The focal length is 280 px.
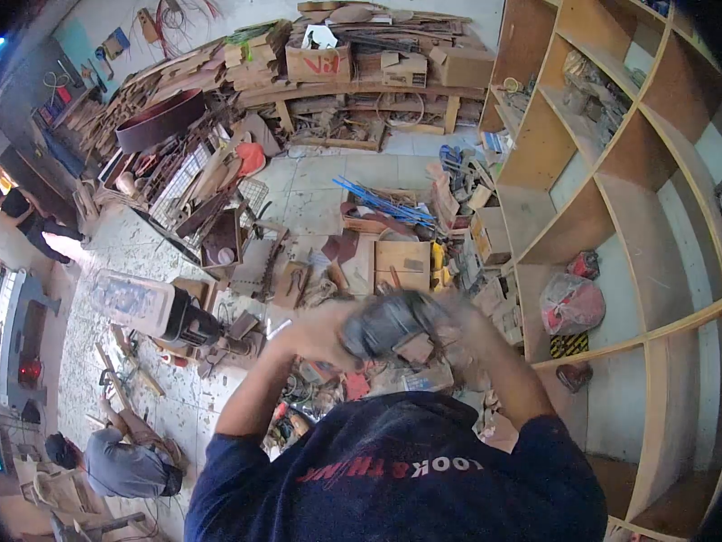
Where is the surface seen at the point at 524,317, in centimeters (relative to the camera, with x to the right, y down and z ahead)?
(58.7, 16.1, 85.8)

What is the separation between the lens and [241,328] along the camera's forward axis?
57.96 inches

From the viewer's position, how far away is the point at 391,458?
0.28 metres

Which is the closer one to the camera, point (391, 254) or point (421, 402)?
point (421, 402)

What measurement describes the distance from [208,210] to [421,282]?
1.10 meters

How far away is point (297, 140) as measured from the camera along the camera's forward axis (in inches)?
81.67

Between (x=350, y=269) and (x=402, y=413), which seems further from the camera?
(x=350, y=269)

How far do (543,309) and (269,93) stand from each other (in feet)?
7.10

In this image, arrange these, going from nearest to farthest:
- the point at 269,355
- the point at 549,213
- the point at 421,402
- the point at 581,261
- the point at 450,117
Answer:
the point at 269,355, the point at 421,402, the point at 581,261, the point at 549,213, the point at 450,117

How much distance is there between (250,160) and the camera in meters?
1.04

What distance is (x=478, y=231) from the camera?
45.79 inches

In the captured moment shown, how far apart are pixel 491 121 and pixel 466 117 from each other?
47.68 inches

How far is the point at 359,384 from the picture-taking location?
4.424ft

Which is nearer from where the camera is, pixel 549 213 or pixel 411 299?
pixel 411 299

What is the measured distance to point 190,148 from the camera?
0.77 m

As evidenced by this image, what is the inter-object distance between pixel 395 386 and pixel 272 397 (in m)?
1.09

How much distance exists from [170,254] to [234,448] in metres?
2.02

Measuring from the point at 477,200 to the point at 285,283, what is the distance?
1.13 meters

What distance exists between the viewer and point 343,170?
1.89 meters

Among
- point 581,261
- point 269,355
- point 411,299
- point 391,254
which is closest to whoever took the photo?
point 411,299

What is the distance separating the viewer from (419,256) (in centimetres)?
148.3

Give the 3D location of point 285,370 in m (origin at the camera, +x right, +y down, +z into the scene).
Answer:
(-0.105, 0.138, 0.359)

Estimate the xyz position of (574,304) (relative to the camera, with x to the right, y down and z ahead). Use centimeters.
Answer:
(73.4, 10.5, 73.5)
